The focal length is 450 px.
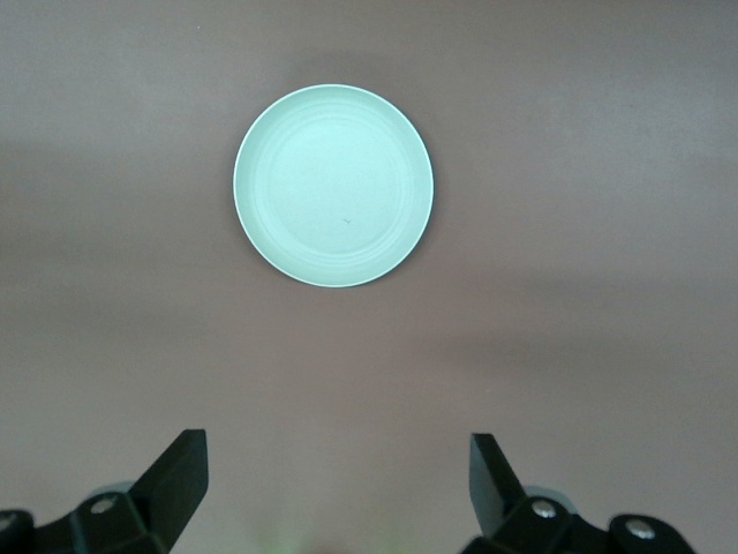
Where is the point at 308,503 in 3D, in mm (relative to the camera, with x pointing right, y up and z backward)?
(-91, -321, -633)

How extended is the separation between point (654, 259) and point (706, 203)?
8.6 cm

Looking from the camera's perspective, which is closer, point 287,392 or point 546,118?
point 546,118

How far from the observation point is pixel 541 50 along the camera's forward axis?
49.4 cm

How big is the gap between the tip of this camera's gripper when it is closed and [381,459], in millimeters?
490

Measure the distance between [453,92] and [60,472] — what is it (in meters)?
0.731

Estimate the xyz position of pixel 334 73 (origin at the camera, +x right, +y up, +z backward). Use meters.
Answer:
(-0.042, 0.232, -0.502)

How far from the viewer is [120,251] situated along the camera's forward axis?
55.1 cm

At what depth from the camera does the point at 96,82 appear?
19.91 inches

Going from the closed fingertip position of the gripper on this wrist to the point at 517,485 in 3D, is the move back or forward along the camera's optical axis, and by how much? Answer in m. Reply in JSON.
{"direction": "back", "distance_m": 0.048}

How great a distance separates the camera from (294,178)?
0.523 m

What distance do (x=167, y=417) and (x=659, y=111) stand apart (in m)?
0.724

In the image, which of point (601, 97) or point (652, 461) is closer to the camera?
point (601, 97)

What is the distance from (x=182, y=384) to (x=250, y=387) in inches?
3.59

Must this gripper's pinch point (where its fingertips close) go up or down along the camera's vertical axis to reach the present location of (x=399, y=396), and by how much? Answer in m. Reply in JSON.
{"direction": "down", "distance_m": 0.096}

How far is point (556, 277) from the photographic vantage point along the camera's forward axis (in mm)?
553

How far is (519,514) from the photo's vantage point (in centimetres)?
10.3

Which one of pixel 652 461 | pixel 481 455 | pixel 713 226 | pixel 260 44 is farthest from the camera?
pixel 652 461

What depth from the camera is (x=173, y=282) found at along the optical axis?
55.9 centimetres

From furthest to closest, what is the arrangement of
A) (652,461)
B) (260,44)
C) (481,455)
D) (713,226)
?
(652,461) > (713,226) > (260,44) > (481,455)

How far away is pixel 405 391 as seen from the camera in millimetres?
590

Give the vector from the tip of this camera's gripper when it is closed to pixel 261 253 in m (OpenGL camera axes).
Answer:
(-0.121, 0.090, -0.367)

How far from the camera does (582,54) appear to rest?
1.625ft

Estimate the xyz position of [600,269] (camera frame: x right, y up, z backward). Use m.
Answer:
(0.283, 0.012, -0.550)

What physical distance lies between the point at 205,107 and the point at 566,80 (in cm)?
41.3

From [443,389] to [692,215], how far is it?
37.2 centimetres

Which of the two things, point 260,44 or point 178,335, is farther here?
point 178,335
